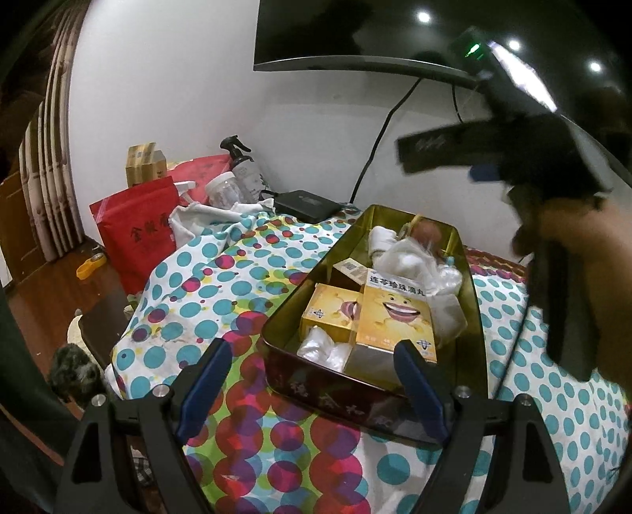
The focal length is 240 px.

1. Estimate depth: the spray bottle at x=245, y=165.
Roughly 18.9 in.
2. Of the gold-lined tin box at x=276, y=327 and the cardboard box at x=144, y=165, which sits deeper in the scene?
The cardboard box is farther.
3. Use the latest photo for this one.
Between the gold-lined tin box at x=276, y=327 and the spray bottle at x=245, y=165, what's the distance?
The distance is about 17.1 in.
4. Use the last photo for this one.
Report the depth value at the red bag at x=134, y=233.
11.7 in.
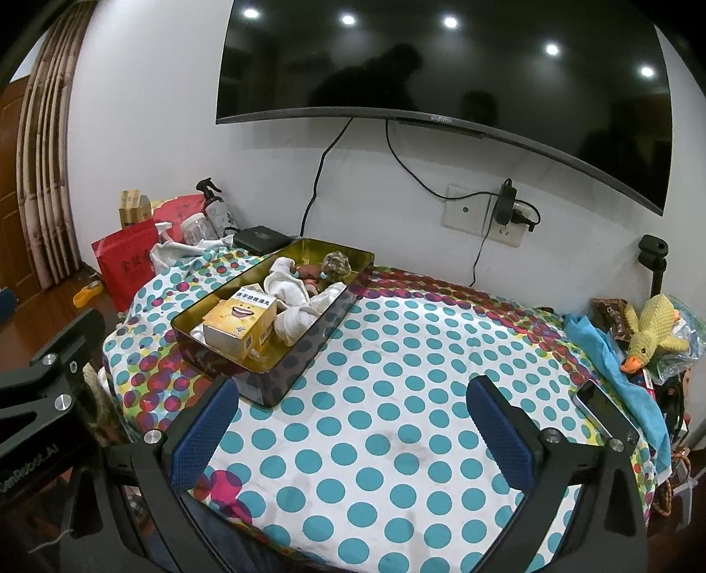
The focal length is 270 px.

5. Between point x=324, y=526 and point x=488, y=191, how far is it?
My estimate is 21.8 in.
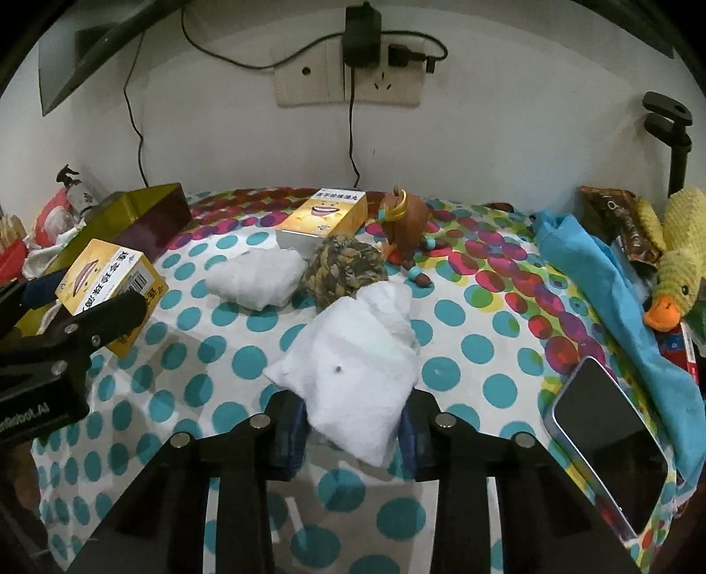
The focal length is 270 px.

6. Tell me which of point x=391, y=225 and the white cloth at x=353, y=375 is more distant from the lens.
Farther: point x=391, y=225
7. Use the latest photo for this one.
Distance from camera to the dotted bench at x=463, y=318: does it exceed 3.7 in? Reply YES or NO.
YES
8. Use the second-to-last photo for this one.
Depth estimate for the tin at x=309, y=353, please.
I'd estimate 12.2 in.
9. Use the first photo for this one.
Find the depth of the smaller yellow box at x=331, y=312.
Depth: 7.5 in.
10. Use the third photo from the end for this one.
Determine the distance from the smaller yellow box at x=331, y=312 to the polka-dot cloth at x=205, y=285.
It comes to 6.4 in.
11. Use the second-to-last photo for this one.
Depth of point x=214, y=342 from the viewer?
10.2 in.
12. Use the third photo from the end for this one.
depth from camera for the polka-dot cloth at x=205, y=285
10.5 in, roughly.
